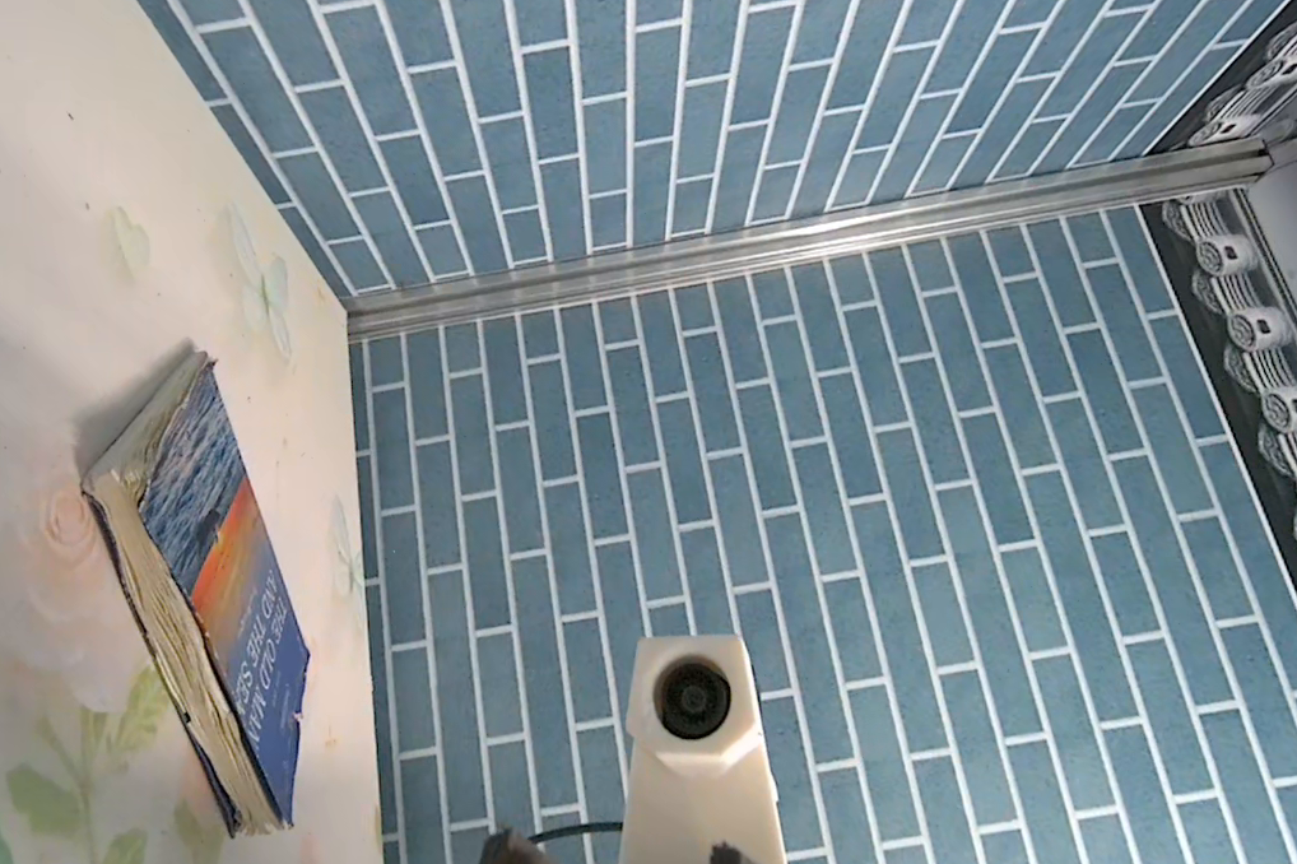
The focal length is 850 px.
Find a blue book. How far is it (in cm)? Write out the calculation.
Location: (218, 603)
Opposite edges: (140, 409), (280, 829)
Size in pixels = √((280 − 140)² + (829 − 409)²) = 443 px
True size ≈ 22.6 cm
Depth = focal length × true size / size in pixels = 850 × 22.6 / 443 = 43.4 cm
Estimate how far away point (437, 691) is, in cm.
78.0
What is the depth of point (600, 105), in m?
0.66
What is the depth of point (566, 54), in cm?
60.9
